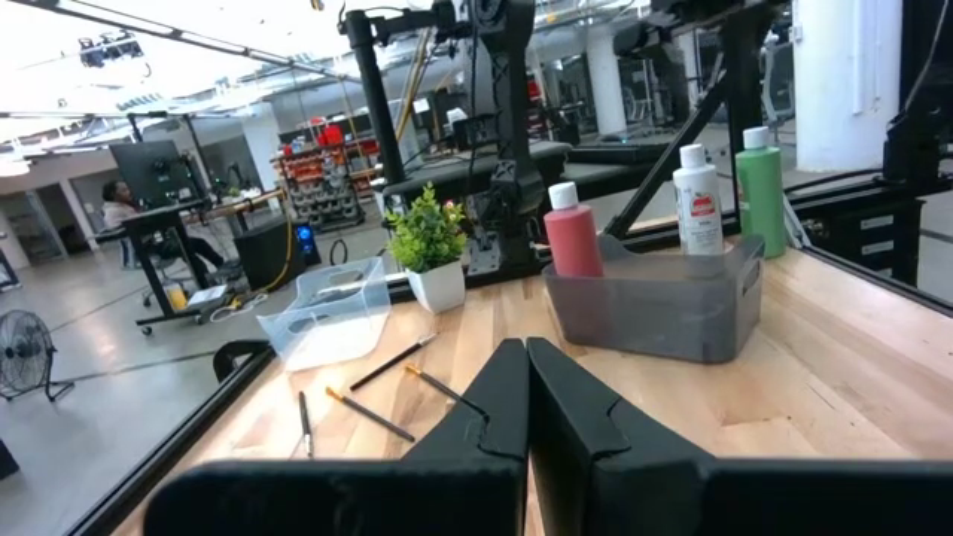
- how far away is the red bottle from the gripper's fingertips in x, y and z? use millimetres and camera axes x right, y up, z backward, measuring from the fingertips.
= (84, 70, -391)
